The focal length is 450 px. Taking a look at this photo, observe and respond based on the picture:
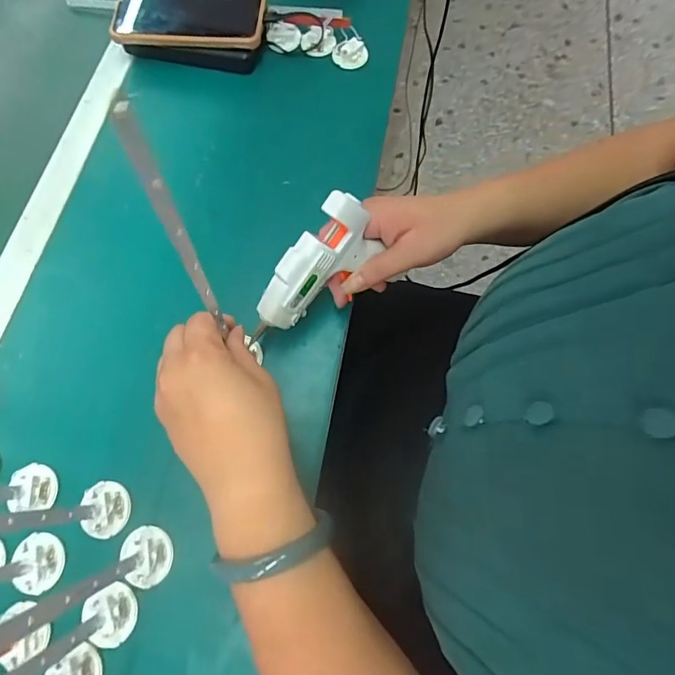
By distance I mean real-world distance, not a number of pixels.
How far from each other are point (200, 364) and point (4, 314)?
0.857ft

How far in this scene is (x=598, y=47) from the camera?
1.413m

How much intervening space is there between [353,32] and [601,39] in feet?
4.459

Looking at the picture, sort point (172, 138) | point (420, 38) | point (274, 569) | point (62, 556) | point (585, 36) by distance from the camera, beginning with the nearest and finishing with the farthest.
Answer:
point (274, 569) < point (62, 556) < point (172, 138) < point (420, 38) < point (585, 36)

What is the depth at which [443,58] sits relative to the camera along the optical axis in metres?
1.421

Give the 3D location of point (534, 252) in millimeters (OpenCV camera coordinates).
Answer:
(110, -51, 273)

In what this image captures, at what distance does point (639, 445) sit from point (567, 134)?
4.654 ft

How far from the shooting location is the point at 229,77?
466 millimetres

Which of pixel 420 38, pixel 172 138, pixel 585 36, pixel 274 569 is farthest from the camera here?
pixel 585 36

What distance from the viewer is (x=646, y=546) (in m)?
0.173

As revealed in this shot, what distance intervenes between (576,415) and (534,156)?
51.60 inches

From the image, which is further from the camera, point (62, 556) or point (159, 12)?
point (159, 12)

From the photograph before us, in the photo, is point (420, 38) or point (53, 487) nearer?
point (53, 487)

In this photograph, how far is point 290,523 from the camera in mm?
248

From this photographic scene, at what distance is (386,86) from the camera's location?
49.3 centimetres

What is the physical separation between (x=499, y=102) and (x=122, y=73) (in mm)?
1241

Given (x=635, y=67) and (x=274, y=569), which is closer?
(x=274, y=569)

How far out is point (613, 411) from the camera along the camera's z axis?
0.656 feet

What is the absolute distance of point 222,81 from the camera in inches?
18.39

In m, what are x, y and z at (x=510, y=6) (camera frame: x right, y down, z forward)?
(0.550, -1.086, 1.451)

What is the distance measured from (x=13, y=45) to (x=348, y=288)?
55.0 centimetres

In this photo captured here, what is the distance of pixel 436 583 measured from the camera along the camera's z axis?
0.229 meters

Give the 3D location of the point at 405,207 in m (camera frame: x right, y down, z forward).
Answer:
(0.050, -0.104, 0.353)
